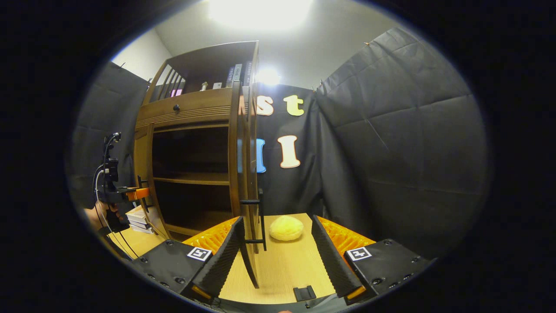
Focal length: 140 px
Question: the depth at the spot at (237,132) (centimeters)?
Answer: around 17.5 cm

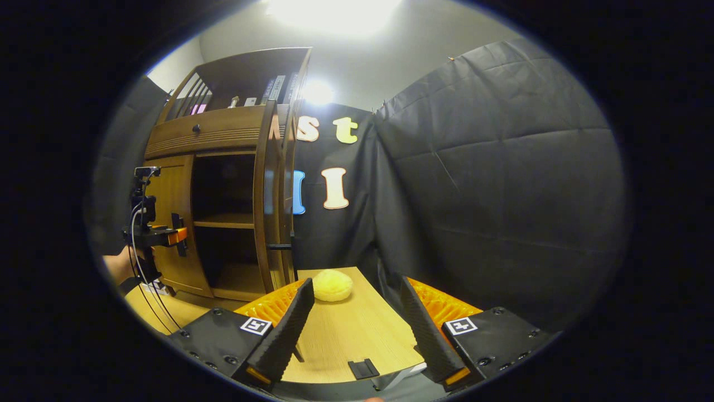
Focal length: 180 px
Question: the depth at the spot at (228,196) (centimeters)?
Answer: around 67.2 cm

